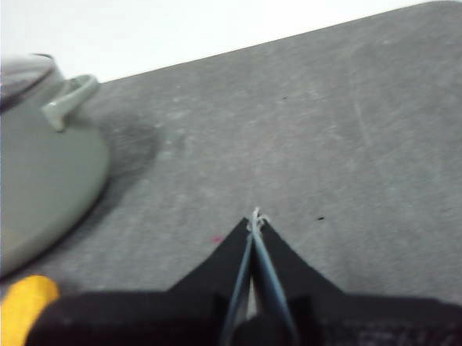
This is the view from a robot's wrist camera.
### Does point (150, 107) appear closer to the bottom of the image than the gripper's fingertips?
no

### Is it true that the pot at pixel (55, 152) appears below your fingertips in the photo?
no

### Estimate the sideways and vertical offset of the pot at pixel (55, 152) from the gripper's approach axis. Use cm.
17.6 left; 3.6 down

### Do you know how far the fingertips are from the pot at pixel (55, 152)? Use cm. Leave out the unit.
25.8

